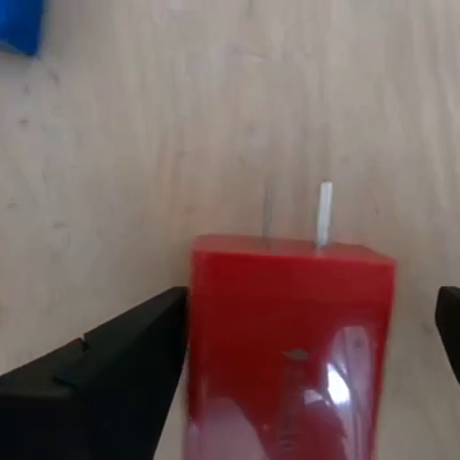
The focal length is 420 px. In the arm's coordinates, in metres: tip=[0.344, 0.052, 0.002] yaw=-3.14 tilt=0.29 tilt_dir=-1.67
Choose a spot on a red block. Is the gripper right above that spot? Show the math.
Red block: at (289, 339)
Going straight down, the gripper lands at: (313, 302)
Gap right in the picture ≈ -0.008 m
Gap up in the picture ≈ -0.002 m
Picture right, in the arm's axes = (cos(yaw), sin(yaw)) = (cos(-3.14), sin(-3.14)) = (-1.000, -0.002)
Picture up, in the arm's axes = (-sin(yaw), cos(yaw)) = (0.002, -1.000)
Move = gap right * picture right + gap up * picture up = -0.008 * (-1.000, -0.002) + (-0.002) * (0.002, -1.000) = (0.008, 0.002) m
Target = tip + move = (0.344, 0.052) + (0.008, 0.002) = (0.352, 0.054) m
Distance to move = sqrt(0.008^2 + 0.002^2) = 0.008 m
Lined up (within 0.02 m)? 0.008 < 0.02, so yes
